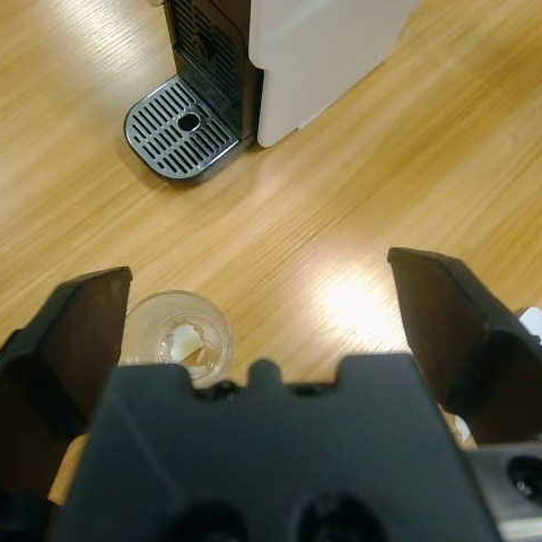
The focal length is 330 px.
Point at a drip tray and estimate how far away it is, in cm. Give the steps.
Location: (173, 129)
Opposite edges: (144, 98), (208, 168)
Size in pixels = √((208 - 144)² + (168 - 98)²) = 95 px
True size ≈ 8.3 cm
Distance from the camera = focal length × true size / size in pixels = 330 × 8.3 / 95 = 28.8 cm
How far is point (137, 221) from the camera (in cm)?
29.6
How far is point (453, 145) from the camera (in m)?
0.332
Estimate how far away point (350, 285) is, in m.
0.302
